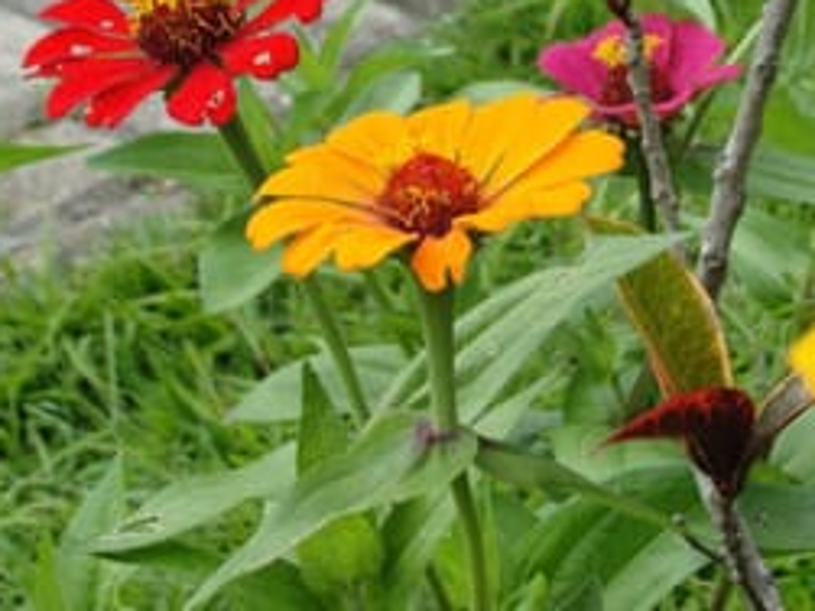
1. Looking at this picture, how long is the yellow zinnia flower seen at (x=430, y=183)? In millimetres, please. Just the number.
66
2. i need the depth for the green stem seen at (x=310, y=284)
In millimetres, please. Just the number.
695
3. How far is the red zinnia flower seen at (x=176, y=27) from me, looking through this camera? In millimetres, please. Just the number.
666
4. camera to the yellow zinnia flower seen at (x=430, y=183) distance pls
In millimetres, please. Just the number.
592
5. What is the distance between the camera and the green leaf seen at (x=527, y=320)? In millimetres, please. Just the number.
618
